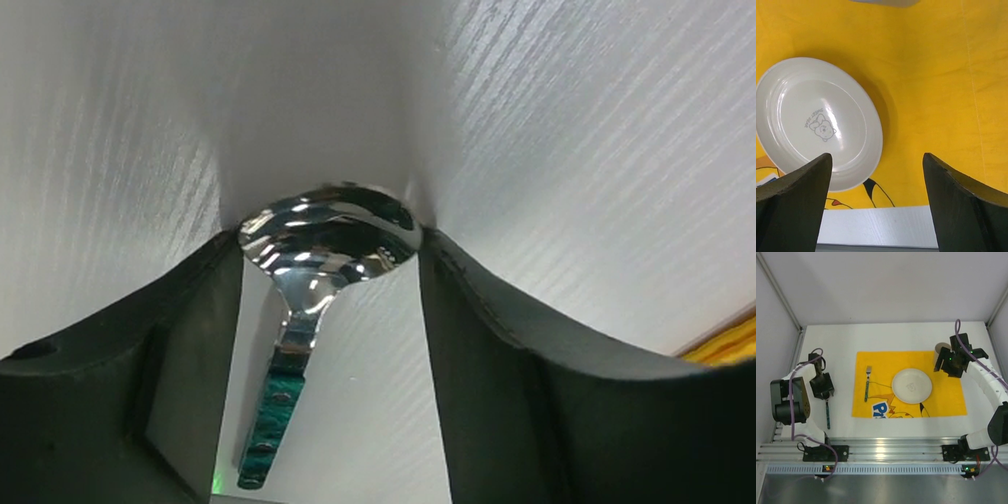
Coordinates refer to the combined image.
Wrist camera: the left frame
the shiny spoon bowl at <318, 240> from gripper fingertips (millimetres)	12
